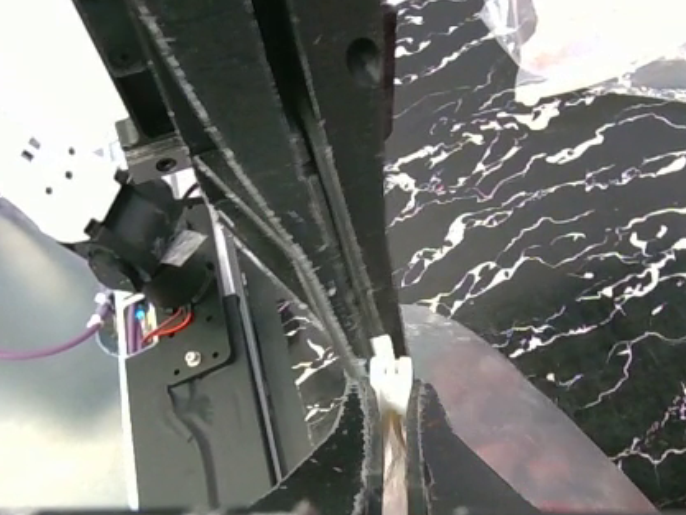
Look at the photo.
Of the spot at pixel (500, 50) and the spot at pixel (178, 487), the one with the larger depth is the spot at pixel (500, 50).
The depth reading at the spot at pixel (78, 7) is 142mm.
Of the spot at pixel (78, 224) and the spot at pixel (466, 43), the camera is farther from the spot at pixel (466, 43).
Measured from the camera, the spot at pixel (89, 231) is 503mm away.
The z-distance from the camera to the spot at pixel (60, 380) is 647mm.
